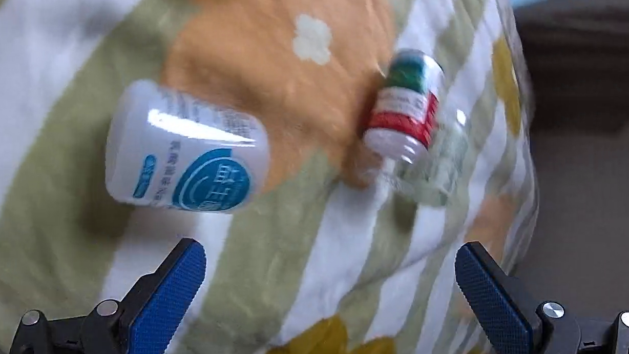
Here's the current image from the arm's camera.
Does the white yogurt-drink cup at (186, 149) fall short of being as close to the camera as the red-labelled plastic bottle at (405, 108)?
No
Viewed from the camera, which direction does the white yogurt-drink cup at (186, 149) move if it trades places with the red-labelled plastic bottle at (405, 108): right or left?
Right
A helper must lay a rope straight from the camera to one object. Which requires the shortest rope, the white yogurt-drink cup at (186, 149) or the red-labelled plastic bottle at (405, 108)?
The white yogurt-drink cup
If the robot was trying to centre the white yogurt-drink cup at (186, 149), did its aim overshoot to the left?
No
